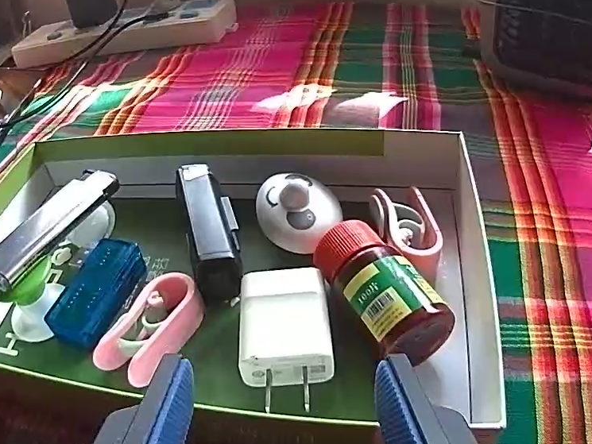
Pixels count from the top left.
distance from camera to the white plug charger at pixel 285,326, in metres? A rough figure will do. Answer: Approximately 0.17 m.
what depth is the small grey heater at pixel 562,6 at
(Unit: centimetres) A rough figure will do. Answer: Around 26 cm.
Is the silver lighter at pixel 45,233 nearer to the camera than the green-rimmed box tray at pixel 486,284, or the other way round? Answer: The green-rimmed box tray, it seems.
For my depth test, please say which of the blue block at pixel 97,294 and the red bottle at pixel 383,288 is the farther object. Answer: I'd go with the blue block.
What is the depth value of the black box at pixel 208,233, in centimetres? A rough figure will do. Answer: Roughly 20 cm.
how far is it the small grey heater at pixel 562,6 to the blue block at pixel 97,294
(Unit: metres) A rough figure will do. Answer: Roughly 0.33 m in a straight line.
